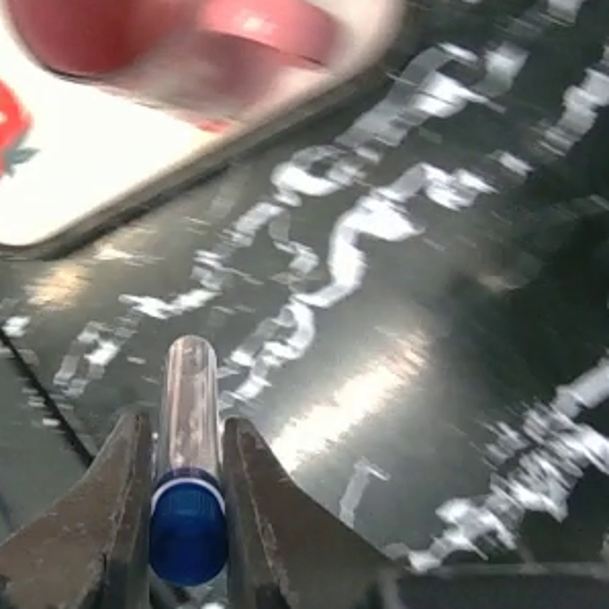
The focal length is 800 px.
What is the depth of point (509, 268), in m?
0.36
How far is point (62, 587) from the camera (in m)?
0.07
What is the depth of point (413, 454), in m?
0.38
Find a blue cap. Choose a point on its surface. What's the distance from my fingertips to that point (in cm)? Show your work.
Where the fingertips would meet: pixel (188, 430), depth ≈ 14.9 cm
Blue cap: pixel (186, 526), depth ≈ 11.7 cm
Forward = object depth − fingertip depth = 11.7 − 14.9 = -3.2 cm
Right of the fingertips ≈ 0.0 cm
Down from the fingertips ≈ 1.0 cm
Distance = √(forward² + right² + down²) = √((-3.2)² + 0.0² + 1.0²) = 3.4 cm
